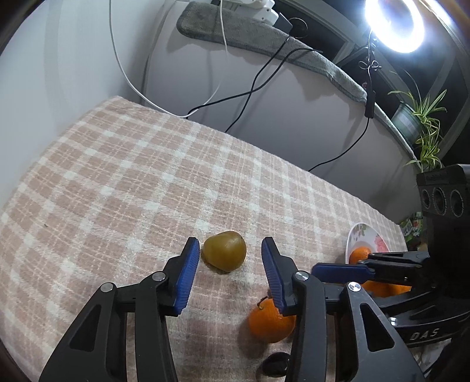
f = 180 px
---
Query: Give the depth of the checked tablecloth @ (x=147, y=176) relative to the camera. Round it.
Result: 16 centimeters
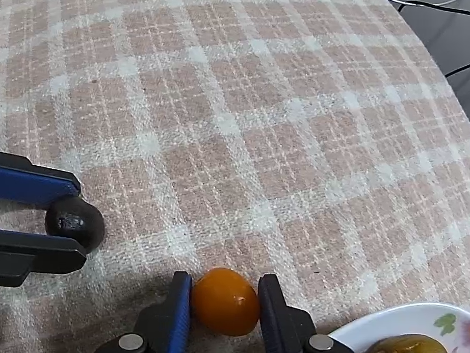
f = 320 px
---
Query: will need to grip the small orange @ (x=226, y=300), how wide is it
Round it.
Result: 3 centimeters
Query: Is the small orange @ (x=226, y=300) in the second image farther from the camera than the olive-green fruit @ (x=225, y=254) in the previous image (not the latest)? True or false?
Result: false
